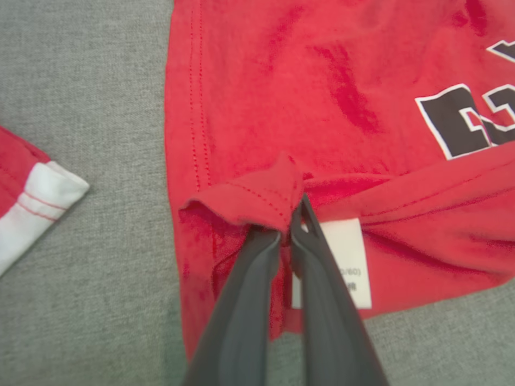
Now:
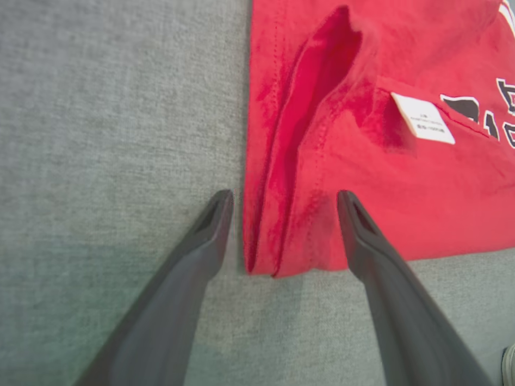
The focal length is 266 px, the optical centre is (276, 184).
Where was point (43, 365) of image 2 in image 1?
out of view
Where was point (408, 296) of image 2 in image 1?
on the gripper
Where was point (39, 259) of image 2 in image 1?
out of view
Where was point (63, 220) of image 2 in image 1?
out of view
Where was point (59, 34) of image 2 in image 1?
out of view
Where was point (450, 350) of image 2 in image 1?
on the gripper
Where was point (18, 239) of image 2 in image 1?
out of view
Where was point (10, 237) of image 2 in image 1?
out of view
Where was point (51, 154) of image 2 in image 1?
out of view
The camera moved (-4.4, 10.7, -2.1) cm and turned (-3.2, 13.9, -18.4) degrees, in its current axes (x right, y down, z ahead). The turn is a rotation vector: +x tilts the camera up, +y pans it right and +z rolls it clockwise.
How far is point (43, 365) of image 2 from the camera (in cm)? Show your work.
In image 1: out of view, so can't triangulate
Estimated depth ≈ 7.3 cm
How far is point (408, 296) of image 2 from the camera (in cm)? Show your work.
In image 1: it moves with the camera, so can't triangulate
Estimated depth ≈ 6.6 cm
